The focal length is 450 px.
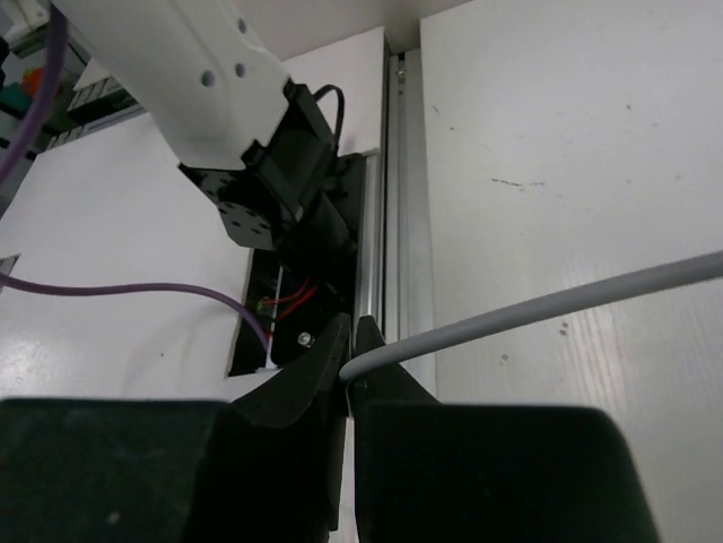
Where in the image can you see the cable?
(542,303)

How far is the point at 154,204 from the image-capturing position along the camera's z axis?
51.5 cm

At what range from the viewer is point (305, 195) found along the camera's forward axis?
0.917ft

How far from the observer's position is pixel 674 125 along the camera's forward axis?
0.316 m

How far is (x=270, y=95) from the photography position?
240mm

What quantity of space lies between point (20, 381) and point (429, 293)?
43.6cm

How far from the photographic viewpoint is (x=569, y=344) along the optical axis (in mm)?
272

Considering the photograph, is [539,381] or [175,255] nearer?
[539,381]

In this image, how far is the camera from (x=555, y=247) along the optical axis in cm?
30.6

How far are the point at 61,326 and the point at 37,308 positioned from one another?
6.2 cm

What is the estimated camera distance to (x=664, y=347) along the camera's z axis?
0.251 metres

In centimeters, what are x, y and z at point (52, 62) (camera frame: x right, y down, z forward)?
(-14.5, -9.3, 19.9)

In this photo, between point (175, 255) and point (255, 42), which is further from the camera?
point (175, 255)

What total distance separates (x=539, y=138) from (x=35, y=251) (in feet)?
2.014

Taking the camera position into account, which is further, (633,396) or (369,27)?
(369,27)

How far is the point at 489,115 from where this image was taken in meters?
0.388

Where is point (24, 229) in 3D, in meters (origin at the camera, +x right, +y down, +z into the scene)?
(-0.481, -0.054, 0.608)

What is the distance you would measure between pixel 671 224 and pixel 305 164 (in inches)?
9.33
